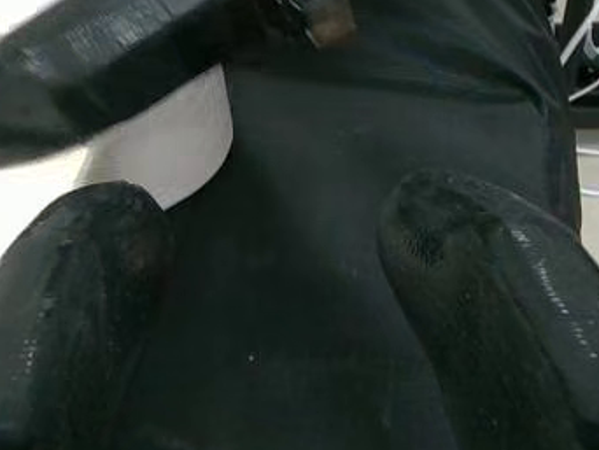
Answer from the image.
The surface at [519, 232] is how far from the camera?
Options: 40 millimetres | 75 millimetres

75 millimetres

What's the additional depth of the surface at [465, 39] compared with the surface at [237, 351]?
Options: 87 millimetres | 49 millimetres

49 millimetres

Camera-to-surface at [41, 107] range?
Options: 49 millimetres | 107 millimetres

107 millimetres

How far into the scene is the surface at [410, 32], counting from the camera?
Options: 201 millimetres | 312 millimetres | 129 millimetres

201 millimetres

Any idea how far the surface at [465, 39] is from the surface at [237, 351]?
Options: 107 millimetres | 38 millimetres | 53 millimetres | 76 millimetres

107 millimetres

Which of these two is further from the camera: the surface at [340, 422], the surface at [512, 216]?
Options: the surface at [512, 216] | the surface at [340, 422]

the surface at [340, 422]

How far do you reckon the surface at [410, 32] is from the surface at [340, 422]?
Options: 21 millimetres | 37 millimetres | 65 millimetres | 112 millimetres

112 millimetres

